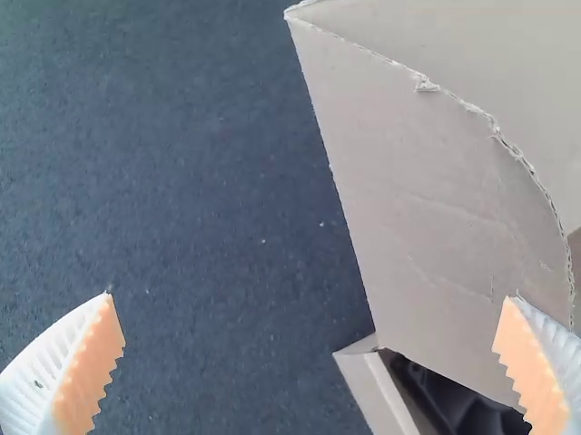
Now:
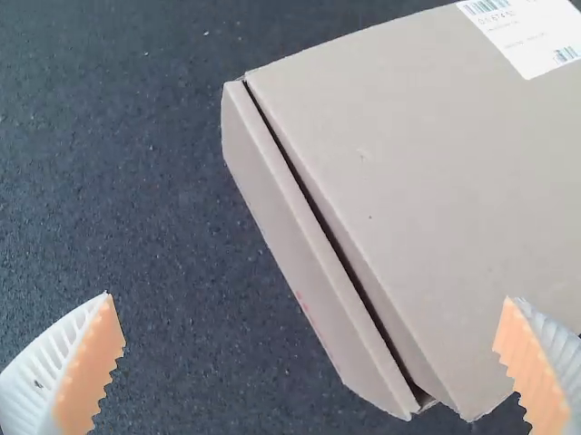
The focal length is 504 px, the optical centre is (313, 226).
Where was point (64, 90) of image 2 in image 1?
[180, 268]
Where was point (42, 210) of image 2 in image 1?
[165, 383]
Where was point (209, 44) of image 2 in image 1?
[324, 237]
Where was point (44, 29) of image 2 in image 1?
[149, 192]
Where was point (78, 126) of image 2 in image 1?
[198, 309]
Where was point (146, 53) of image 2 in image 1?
[263, 241]
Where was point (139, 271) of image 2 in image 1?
out of view
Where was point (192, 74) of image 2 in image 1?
[309, 268]
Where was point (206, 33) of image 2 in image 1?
[321, 224]
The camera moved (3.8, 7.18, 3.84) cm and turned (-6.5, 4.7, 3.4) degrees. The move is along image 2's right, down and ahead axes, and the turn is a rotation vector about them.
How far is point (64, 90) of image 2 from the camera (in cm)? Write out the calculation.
Match in image 1: (180, 268)
Lens distortion: too large to triangulate
Estimated depth ~ 23.0 cm
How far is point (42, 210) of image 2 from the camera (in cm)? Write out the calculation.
Match in image 1: (165, 383)
Lens distortion: too large to triangulate
Estimated depth ~ 21.9 cm
